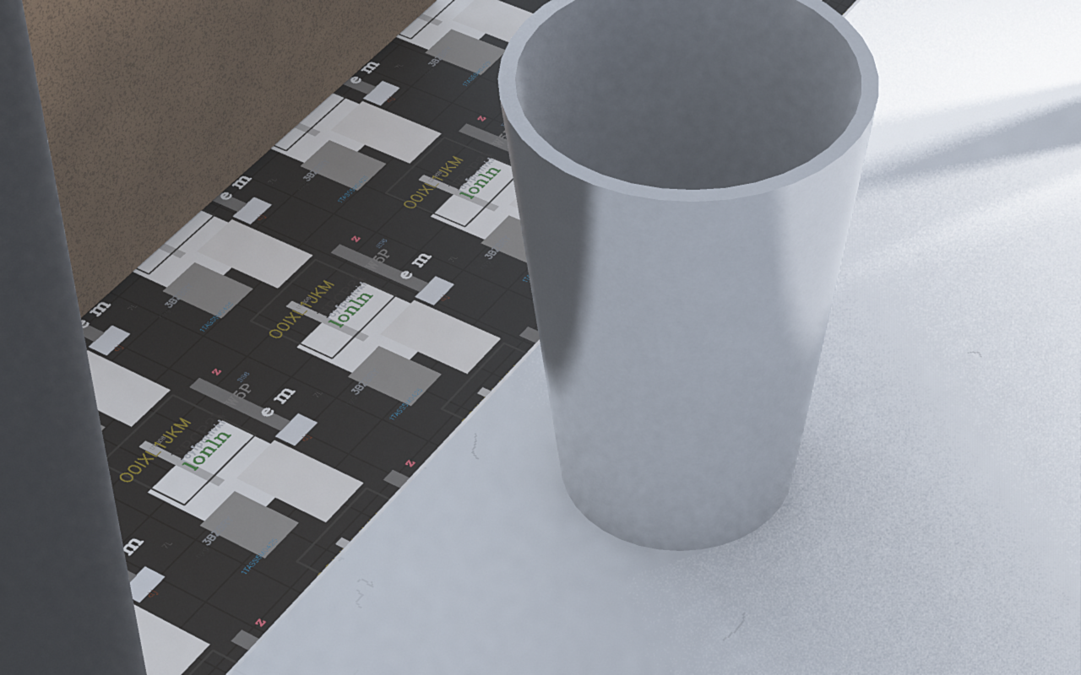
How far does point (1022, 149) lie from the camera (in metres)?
0.603

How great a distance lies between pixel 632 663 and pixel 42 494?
9.16 inches

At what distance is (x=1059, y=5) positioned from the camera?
64.2 cm

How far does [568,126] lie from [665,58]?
0.022 m

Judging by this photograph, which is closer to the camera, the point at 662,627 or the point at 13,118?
the point at 13,118

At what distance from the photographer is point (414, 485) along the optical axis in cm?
53.0

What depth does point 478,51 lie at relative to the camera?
216.1cm

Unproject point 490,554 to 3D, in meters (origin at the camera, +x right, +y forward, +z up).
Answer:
(-0.010, 0.517, -0.042)

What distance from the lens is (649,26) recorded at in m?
0.494

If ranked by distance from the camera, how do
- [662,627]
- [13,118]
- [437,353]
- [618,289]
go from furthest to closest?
[437,353] > [662,627] > [618,289] > [13,118]

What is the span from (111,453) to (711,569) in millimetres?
1366

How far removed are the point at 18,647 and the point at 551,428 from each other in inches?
10.14

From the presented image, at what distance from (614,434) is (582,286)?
3.8 cm

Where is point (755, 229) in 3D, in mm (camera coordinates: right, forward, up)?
(36, 450, 18)

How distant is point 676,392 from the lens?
1.575 feet

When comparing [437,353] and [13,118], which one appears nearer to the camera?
[13,118]

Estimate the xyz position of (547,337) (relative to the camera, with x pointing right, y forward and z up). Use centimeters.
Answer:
(0.1, 49.3, 0.0)

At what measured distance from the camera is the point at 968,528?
52.0cm

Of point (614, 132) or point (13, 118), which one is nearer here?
point (13, 118)

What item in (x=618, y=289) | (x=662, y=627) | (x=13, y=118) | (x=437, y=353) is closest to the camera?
(x=13, y=118)

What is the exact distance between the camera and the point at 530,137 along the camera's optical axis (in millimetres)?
455

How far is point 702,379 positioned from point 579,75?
62 mm

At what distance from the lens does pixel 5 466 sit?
273 mm
